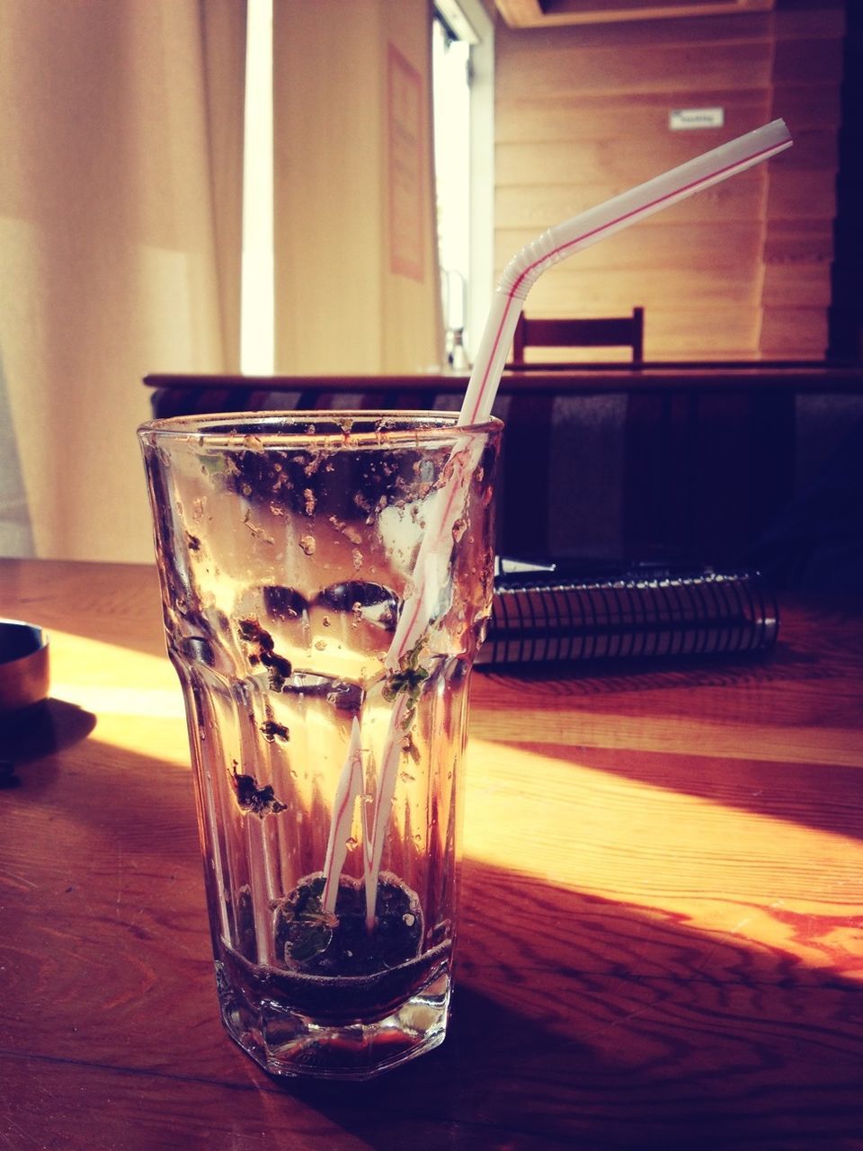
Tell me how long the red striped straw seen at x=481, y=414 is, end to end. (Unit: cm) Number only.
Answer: 20.1
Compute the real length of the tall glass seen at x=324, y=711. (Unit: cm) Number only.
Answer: 15.6
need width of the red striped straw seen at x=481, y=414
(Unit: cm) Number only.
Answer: 0.6
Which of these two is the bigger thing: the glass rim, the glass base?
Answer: glass rim
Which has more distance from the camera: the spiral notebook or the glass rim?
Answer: spiral notebook
